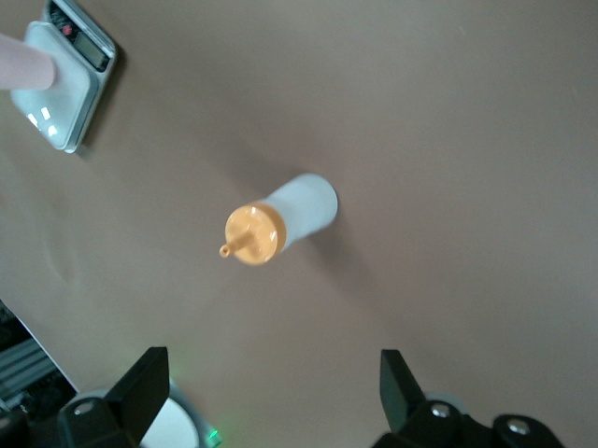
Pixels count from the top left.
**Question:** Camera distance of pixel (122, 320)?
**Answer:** The camera is 67 centimetres from pixel (122, 320).

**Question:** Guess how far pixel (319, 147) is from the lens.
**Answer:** Depth: 44 centimetres.

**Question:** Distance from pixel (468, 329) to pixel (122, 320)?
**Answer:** approx 59 centimetres

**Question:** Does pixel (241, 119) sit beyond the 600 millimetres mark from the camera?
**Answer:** nope

